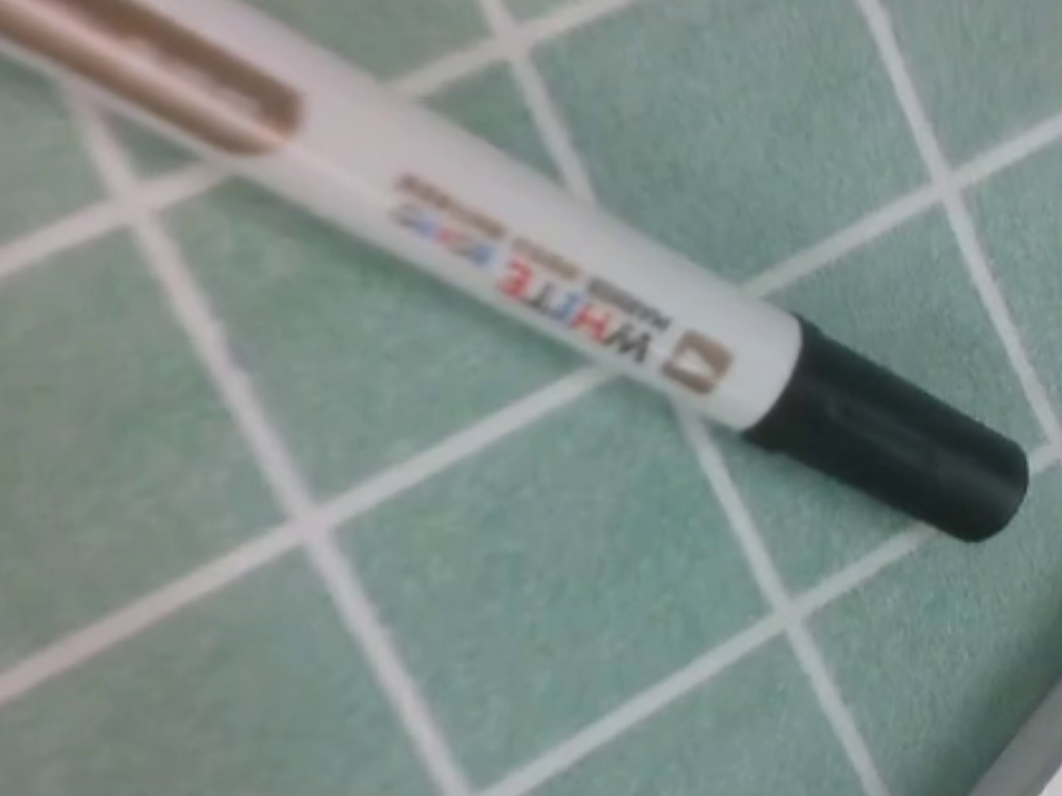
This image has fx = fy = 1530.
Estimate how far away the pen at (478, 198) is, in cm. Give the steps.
Actual span ≈ 1.6 cm
Opposite edges: (438, 277), (502, 153)
Span in the image = sqrt((502 - 438)^2 + (277 - 153)^2) = 140 px
Distance = focal length * actual span / span in the image = 1530 * 1.6 / 140 = 17.5 cm
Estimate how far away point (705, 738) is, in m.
0.19
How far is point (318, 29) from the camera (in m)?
0.18
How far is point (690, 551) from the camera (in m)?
0.19
